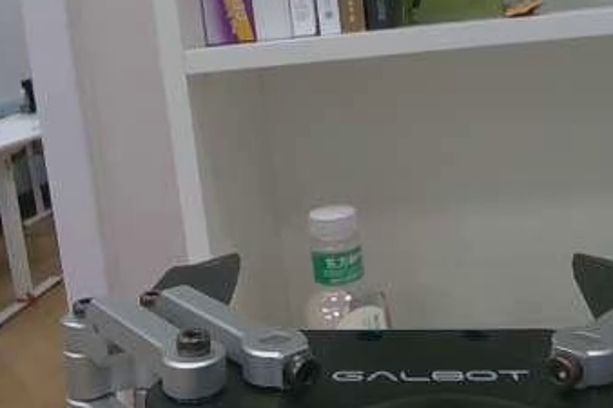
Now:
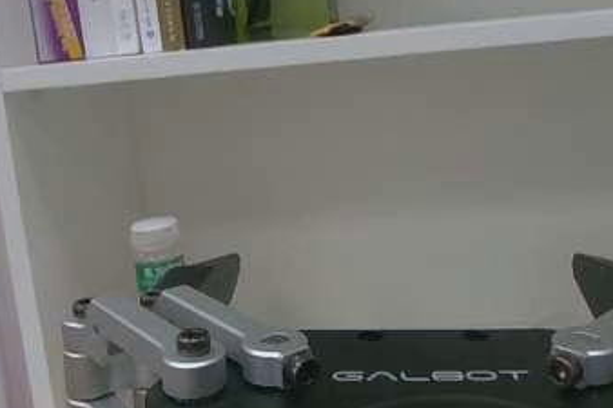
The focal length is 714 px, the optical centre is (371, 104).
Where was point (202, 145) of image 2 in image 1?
[334, 134]
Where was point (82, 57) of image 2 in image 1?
[253, 39]
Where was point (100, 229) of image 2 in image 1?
[248, 219]
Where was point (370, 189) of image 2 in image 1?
[509, 178]
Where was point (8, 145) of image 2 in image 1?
[189, 130]
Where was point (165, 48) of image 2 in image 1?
[345, 29]
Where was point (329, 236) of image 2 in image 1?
[464, 227]
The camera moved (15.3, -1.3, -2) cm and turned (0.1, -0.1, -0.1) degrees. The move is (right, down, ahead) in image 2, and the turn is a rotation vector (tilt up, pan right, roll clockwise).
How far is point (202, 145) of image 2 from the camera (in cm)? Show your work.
Same point in image 1: (334, 134)
Lens distortion: small
With the camera's turn undone = (334, 134) rotated by (-0.1, 0.1, 0.1) degrees = (335, 135)
Parallax in x = 335 − 202 = 133 px
Pixels from centre = 335 − 371 = -36 px
Depth = (focal length × move right − pixels from centre × move ahead) ÷ parallax = (714 × 15.3 − (-36) × (-2)) ÷ 133 = (10924.2 − 72) ÷ 133 = 10852.2 ÷ 133 = 81.6 cm
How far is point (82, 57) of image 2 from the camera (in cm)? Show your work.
Same point in image 1: (253, 39)
Lens distortion: small
With the camera's turn undone = (253, 39) rotated by (-0.1, 0.1, 0.1) degrees = (254, 40)
Parallax in x = 254 − 82 = 172 px
Pixels from centre = 254 − 371 = -117 px
Depth = (focal length × move right − pixels from centre × move ahead) ÷ parallax = (714 × 15.3 − (-117) × (-2)) ÷ 172 = (10924.2 − 234) ÷ 172 = 10690.2 ÷ 172 = 62.2 cm
